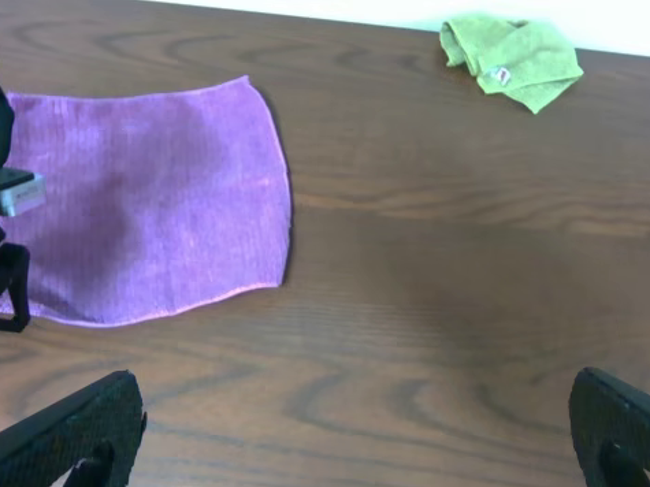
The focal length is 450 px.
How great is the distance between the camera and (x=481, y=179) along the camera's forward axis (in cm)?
53.1

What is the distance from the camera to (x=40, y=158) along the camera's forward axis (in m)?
0.512

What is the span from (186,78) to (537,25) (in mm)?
472

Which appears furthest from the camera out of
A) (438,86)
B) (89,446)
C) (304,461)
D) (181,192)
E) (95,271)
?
(438,86)

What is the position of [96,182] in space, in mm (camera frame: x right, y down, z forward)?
(-251, -67, 500)

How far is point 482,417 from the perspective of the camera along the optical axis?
0.397 metres

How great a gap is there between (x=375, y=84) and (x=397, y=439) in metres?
0.447

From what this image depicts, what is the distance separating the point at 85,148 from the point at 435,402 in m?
0.470

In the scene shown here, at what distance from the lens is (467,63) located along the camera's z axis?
2.036 feet

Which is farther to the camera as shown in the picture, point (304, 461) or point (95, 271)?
point (95, 271)

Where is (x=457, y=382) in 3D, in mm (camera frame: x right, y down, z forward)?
(125, 130, 411)

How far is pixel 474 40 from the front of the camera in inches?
23.53

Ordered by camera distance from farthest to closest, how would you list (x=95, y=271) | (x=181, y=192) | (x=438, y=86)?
(x=438, y=86)
(x=181, y=192)
(x=95, y=271)

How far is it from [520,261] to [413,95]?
0.271 metres

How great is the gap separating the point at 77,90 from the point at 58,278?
0.865ft

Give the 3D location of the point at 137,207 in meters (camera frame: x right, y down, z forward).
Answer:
(-0.201, -0.039, 0.487)

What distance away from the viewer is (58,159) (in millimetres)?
512

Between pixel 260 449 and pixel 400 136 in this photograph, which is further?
pixel 400 136

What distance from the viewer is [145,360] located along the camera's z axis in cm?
41.0

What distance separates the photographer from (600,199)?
0.526 meters

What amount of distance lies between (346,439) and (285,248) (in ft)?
0.641

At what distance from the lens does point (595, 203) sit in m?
0.523

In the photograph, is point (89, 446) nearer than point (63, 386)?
Yes
